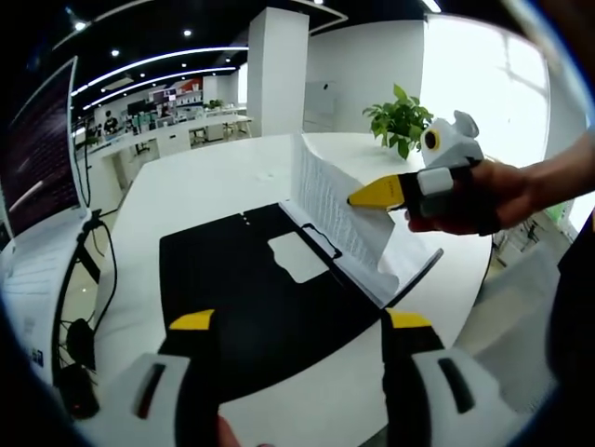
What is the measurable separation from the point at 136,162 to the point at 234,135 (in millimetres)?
2585

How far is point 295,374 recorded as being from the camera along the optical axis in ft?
0.548

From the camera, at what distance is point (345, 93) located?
102.64 inches

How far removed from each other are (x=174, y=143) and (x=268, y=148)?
164.4 cm

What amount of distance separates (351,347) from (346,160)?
69.4 cm

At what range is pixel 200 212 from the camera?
1.333ft

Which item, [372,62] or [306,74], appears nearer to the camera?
[372,62]

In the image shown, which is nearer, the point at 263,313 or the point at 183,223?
the point at 263,313

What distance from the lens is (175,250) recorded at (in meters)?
0.307

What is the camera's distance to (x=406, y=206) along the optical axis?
0.532ft

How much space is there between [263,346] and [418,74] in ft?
9.715

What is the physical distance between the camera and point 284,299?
24.9cm

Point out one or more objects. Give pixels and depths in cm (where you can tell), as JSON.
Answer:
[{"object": "white column", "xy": [276, 70], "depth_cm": 216.5}, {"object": "potted plant", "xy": [399, 115], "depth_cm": 73.9}, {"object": "bright window", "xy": [474, 74]}]

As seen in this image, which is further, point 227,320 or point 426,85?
point 426,85

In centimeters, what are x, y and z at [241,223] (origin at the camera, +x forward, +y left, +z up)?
(37.8, 11.6, 0.0)

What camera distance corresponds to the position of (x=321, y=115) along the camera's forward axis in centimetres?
317.0

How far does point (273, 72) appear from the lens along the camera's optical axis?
2.165 m

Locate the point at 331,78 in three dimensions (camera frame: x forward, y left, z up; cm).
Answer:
(266.4, -54.4, 248.1)
